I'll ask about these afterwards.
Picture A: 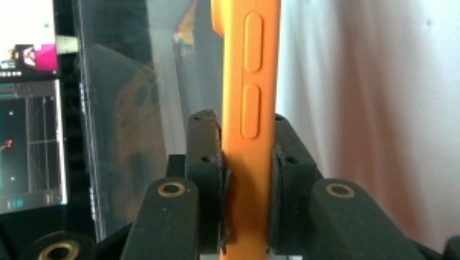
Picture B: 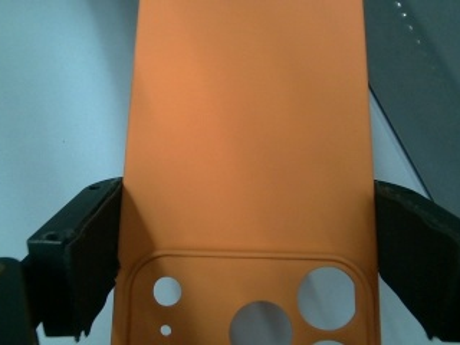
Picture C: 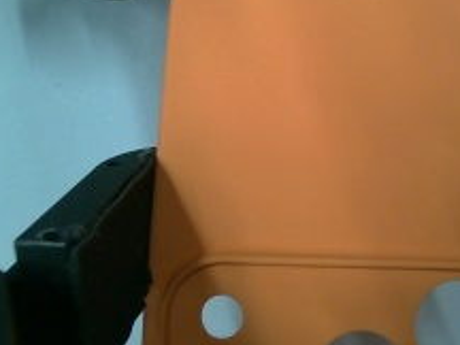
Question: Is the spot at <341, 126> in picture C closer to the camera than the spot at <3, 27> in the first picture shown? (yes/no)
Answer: yes

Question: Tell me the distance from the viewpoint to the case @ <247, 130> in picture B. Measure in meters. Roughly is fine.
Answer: 0.08 m

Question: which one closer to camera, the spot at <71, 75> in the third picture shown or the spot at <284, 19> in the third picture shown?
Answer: the spot at <284, 19> in the third picture shown

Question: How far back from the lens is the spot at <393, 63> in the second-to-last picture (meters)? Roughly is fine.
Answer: 0.16 m

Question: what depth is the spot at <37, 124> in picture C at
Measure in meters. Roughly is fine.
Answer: 0.16 m

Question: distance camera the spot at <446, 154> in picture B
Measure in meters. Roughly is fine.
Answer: 0.15 m

